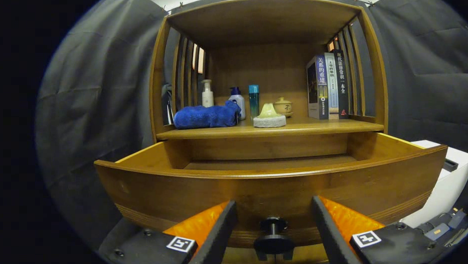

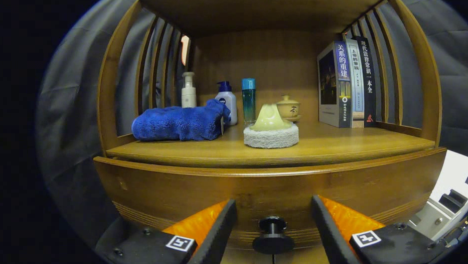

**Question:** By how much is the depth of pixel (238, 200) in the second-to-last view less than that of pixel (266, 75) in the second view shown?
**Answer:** 35.9 cm.

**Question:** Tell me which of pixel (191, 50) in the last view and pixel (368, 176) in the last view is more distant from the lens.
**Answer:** Pixel (191, 50) in the last view.

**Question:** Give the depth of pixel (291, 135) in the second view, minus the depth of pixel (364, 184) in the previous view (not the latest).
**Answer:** 7.0 cm.

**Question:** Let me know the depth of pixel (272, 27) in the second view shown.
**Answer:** Roughly 46.3 cm.

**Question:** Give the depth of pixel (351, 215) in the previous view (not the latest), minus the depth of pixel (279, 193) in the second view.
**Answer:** -5.4 cm.

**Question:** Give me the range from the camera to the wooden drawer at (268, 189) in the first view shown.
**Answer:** Roughly 14.2 cm.

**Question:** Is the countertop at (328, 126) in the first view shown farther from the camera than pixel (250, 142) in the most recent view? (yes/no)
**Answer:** Yes.

